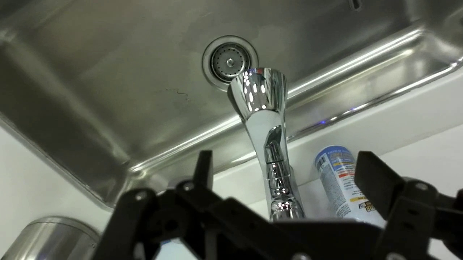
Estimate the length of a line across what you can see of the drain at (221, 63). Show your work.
Actual size ~ 11.1 cm
Endpoints: (205, 76), (248, 43)
Apparent size = sqrt((248 - 205)**2 + (76 - 43)**2) = 54 px
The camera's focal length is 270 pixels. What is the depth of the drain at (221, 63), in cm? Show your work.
Distance from the camera = focal length * actual size / apparent size = 270 * 11.1 / 54 = 55.5 cm
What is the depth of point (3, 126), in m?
0.454
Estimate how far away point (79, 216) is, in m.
0.574
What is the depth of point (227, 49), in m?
0.529
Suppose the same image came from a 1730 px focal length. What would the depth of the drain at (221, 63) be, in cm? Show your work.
Distance from the camera = focal length * actual size / apparent size = 1730 * 11.1 / 54 = 355.6 cm
